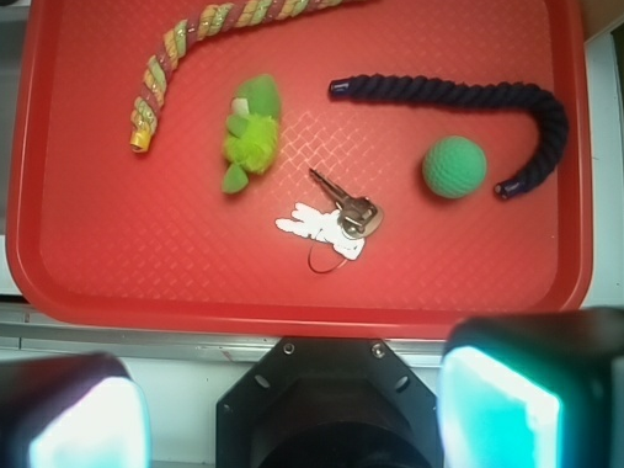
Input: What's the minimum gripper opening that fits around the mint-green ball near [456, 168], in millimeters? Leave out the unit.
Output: 39
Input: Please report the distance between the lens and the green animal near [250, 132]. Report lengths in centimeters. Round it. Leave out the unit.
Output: 25
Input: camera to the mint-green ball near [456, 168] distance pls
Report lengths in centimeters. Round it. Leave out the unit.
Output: 25
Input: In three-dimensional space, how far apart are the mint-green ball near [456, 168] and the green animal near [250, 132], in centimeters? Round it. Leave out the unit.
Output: 13
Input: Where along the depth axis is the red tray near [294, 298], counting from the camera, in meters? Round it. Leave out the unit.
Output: 0.28
